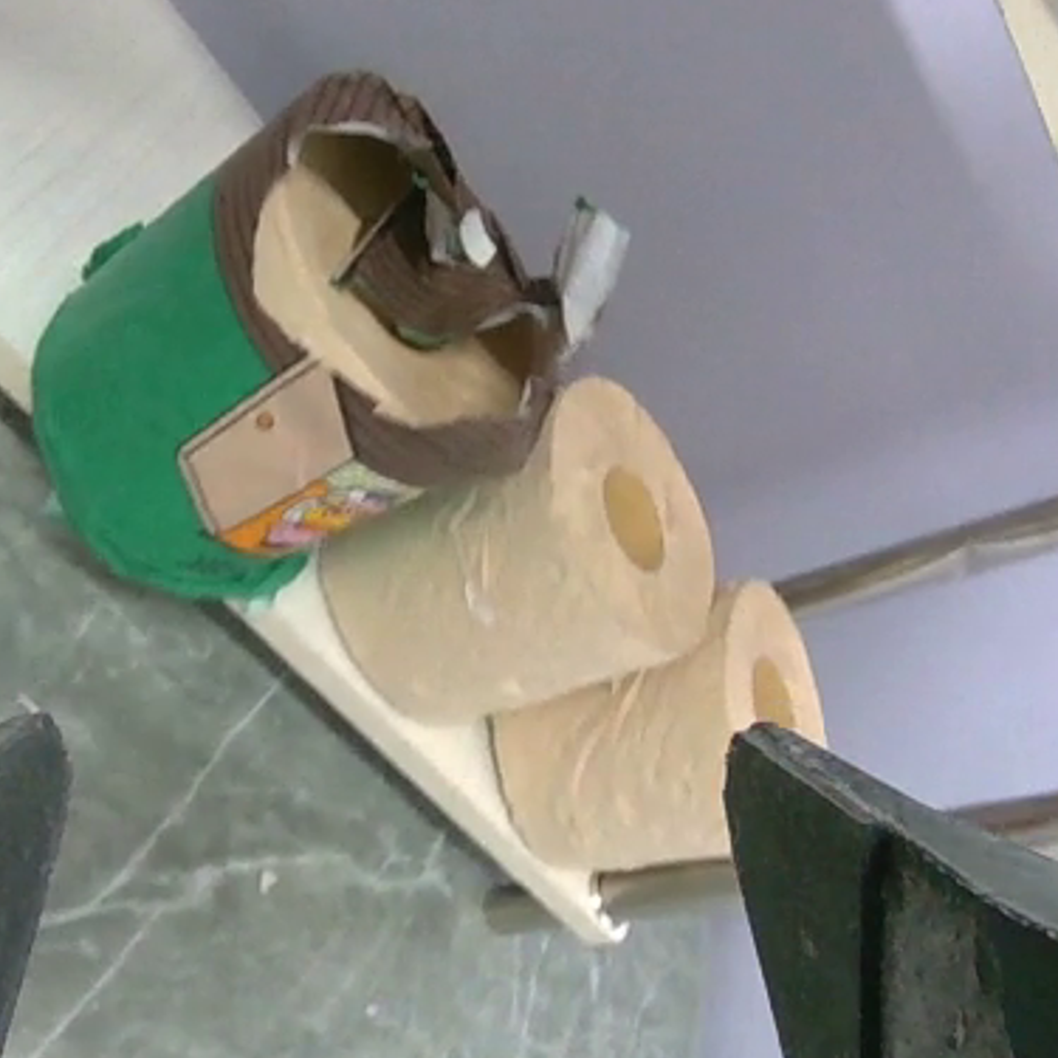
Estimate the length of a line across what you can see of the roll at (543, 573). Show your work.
Physical size ≈ 14.5 cm
Endpoints: (376, 684), (686, 479)
Apparent size = √((686 - 376)² + (684 - 479)²) = 372 px
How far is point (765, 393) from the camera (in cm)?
57.0
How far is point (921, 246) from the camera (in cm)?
49.8
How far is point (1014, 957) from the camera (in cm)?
7.4
